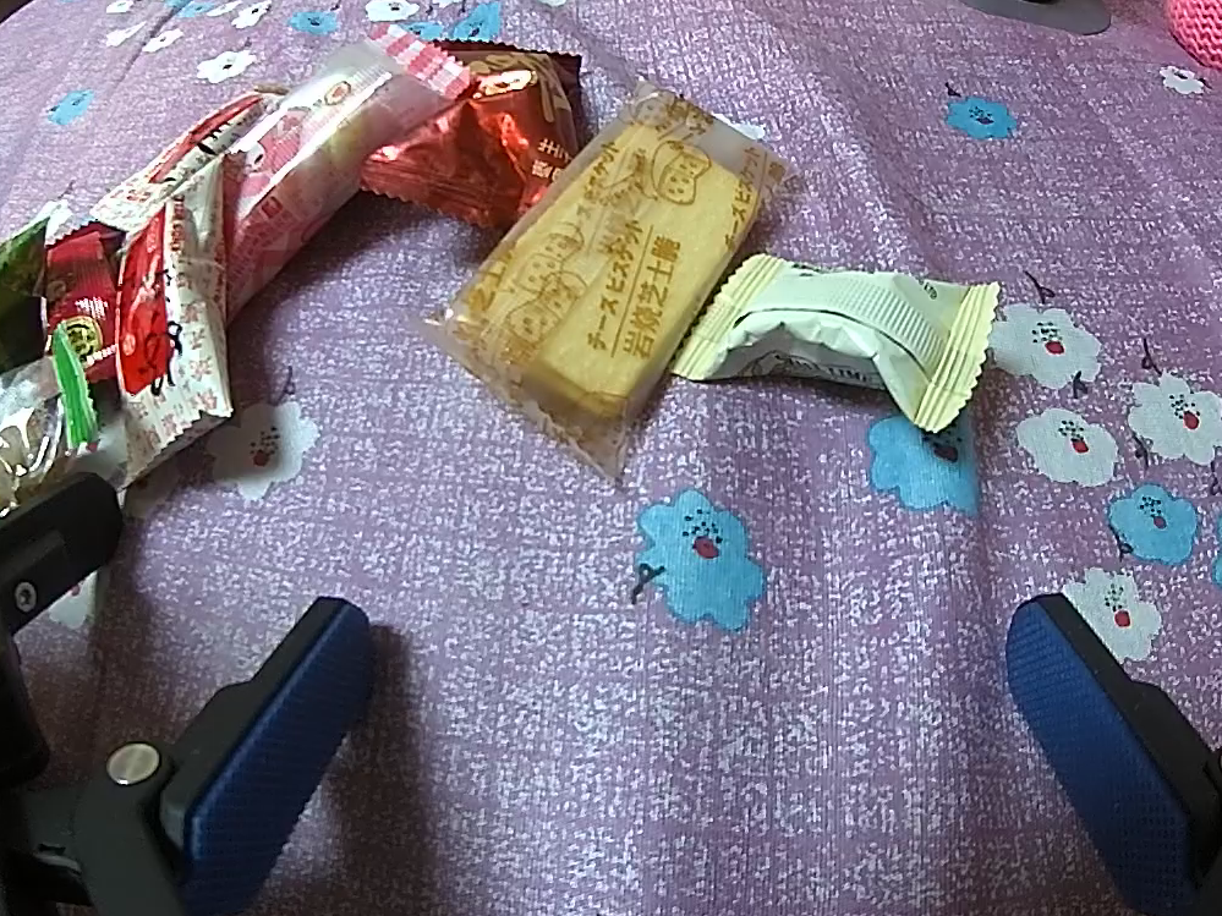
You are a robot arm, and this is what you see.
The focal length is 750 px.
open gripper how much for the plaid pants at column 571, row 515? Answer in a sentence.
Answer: No plaid pants in view, so I can't say.
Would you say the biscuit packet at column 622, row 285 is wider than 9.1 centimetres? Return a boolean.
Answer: False
